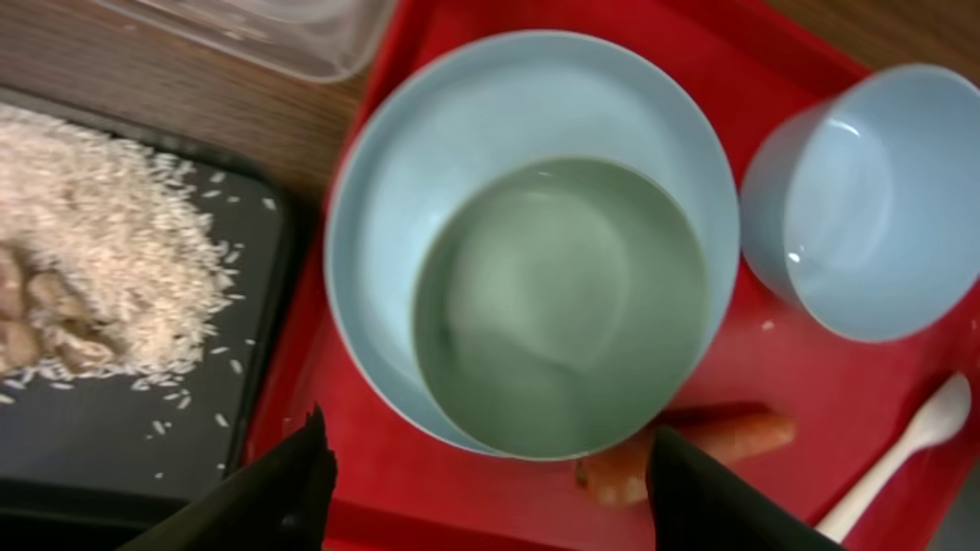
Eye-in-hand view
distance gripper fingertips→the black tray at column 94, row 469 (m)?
0.210 meters

